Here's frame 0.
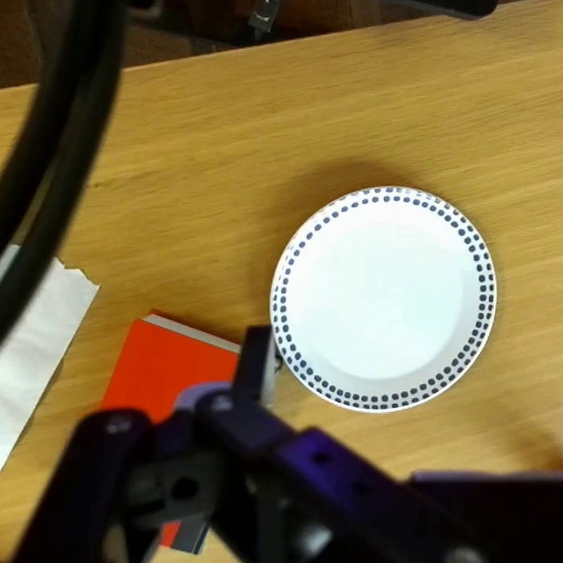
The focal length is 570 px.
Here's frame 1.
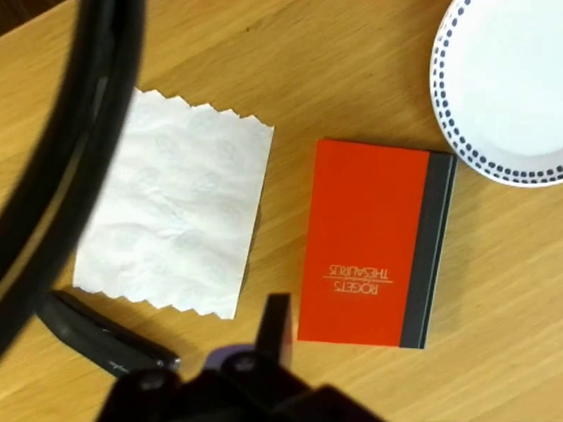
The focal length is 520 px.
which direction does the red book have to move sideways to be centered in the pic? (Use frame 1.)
left
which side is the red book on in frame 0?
left
